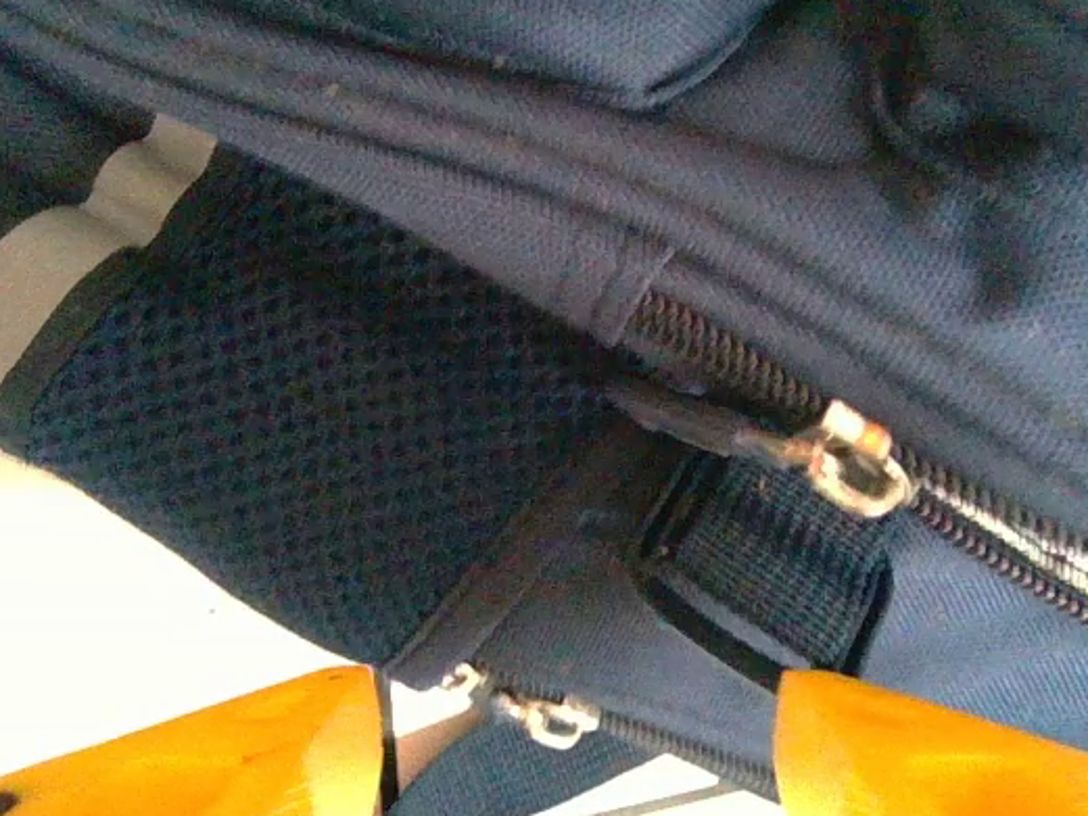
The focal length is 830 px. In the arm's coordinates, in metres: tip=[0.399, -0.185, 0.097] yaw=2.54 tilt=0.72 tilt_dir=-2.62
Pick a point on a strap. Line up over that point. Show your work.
Strap: at (491, 779)
Going straight down, the gripper lands at: (528, 688)
Gap right in the image ≈ 0.015 m (measured parallel to the ground, though from here the point appears left of the landing spot)
Gap up in the image ≈ -0.029 m
Image right, in the arm's axes = (cos(yaw), sin(yaw)) = (cos(2.54), sin(2.54)) = (-0.824, 0.566)
Image up, in the arm's axes = (-sin(yaw), cos(yaw)) = (-0.566, -0.824)
Move = gap right × image right + gap up × image up = 0.015 × (-0.824, 0.566) + (-0.029) × (-0.566, -0.824) = (0.004, 0.032) m
Goal = tip + move = (0.399, -0.185) + (0.004, 0.032) = (0.403, -0.153) m
Distance to move = √(0.004² + 0.032²) = 0.032 m
Already lined up (within 0.02 m)? 0.032 ≥ 0.02, so no
